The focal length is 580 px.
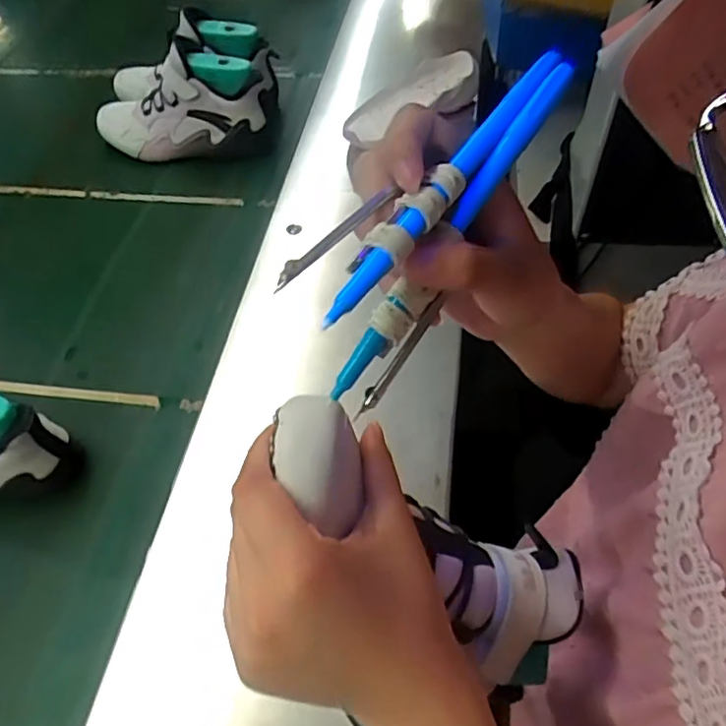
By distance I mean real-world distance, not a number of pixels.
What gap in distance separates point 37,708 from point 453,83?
794 mm

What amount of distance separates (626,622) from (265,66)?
740 millimetres

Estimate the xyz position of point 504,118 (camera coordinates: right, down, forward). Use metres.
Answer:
(0.059, -0.103, 0.246)

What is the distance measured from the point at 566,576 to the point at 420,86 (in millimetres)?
678

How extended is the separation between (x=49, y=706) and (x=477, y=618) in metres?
0.34

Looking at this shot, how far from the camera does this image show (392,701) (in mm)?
219

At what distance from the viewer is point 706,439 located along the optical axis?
31.5cm

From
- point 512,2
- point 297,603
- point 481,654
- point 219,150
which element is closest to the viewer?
point 297,603

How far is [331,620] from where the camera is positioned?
207 mm

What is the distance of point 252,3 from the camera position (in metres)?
1.10

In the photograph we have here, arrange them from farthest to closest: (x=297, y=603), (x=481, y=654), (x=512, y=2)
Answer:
(x=512, y=2), (x=481, y=654), (x=297, y=603)

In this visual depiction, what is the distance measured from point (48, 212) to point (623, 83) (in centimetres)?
69.4

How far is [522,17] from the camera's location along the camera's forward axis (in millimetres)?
730

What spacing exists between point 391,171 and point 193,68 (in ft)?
1.97

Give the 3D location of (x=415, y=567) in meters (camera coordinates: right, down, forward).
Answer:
(0.022, 0.086, 0.246)

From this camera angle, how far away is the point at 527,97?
24.8 cm

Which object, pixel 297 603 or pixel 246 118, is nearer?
pixel 297 603

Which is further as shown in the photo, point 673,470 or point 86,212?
point 86,212

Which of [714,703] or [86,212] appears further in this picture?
[86,212]

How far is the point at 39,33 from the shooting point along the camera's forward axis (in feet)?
4.00

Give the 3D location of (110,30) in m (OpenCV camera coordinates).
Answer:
(-0.513, -0.675, 1.189)

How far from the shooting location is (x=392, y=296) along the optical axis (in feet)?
0.78

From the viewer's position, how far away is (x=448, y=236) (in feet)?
0.77
